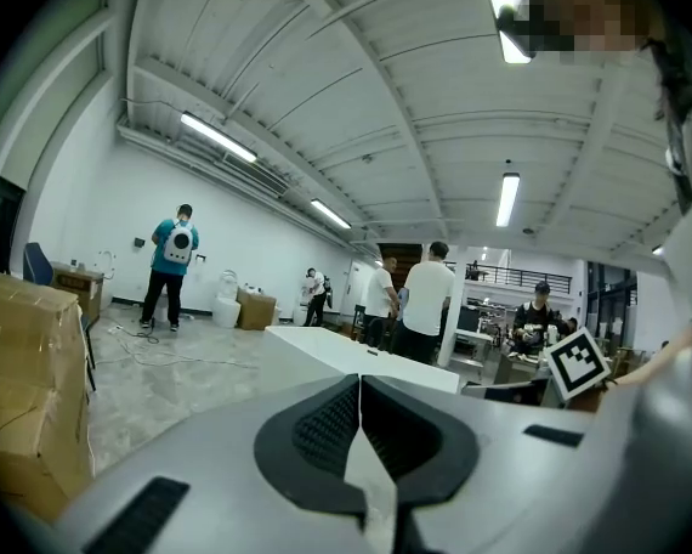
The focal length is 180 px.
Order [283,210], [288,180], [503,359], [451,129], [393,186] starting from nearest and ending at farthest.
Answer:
[503,359] → [451,129] → [393,186] → [288,180] → [283,210]

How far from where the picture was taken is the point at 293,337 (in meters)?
1.664

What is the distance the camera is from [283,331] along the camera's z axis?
61.60 inches

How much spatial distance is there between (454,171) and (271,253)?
398.7 cm

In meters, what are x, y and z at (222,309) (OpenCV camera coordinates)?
(-2.167, 0.547, 2.888)

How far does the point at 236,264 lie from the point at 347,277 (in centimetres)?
371.6

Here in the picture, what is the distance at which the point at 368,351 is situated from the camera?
157.4cm

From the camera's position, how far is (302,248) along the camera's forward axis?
494.0 centimetres

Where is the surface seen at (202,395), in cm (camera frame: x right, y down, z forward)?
(-111.5, 88.8, 105.4)

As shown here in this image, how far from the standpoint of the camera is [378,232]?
4674mm

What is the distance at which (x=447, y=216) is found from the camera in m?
3.326

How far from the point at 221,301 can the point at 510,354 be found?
4.058 m

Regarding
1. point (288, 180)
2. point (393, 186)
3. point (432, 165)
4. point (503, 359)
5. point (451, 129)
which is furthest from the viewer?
point (288, 180)

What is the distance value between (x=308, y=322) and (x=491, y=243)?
466.6 centimetres

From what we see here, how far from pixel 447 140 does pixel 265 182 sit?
9.987 feet

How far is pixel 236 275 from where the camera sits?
3377 mm

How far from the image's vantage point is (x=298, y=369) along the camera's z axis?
1.149 metres

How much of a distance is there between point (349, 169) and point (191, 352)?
330.8 cm

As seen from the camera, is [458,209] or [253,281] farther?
[253,281]

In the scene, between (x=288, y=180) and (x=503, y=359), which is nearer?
(x=503, y=359)

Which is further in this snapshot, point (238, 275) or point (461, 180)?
point (238, 275)

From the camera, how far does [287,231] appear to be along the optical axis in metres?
4.506

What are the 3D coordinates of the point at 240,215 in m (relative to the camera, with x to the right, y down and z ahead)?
(-2.232, -1.310, 3.555)
